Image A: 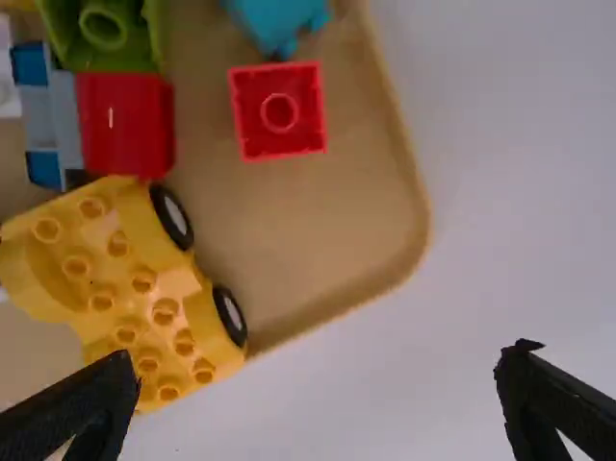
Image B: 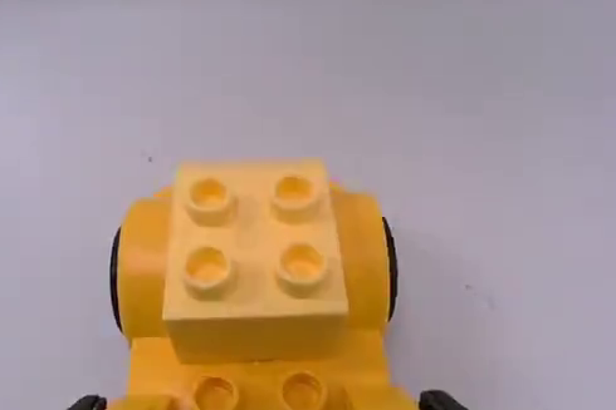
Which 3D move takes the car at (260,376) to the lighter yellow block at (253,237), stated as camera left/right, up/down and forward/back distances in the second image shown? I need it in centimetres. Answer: left 0.1 centimeters, up 2.4 centimeters, forward 0.1 centimeters
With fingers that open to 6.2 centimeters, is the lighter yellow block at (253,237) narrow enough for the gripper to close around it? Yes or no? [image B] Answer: yes
